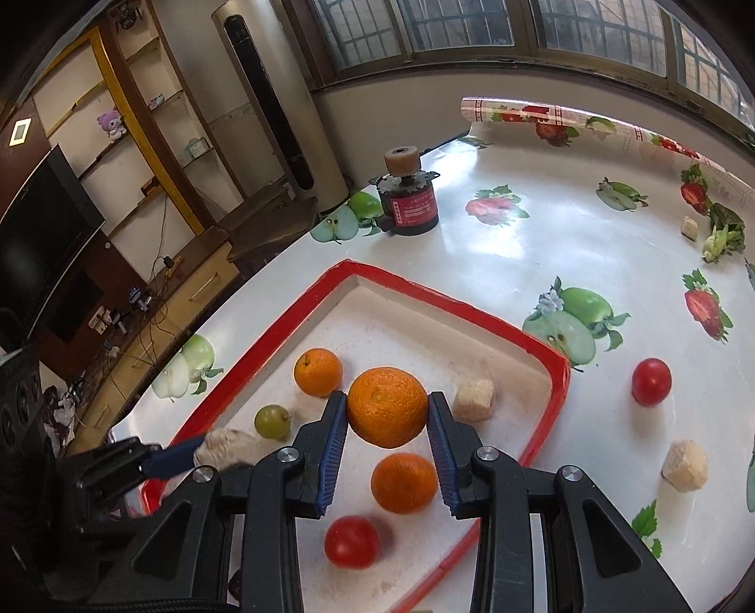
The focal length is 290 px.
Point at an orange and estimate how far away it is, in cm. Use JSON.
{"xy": [386, 403], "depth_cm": 11.1}
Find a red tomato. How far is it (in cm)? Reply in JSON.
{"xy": [352, 543], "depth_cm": 12.1}
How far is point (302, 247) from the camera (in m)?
0.311
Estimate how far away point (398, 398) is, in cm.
11.2
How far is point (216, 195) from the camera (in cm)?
158.9
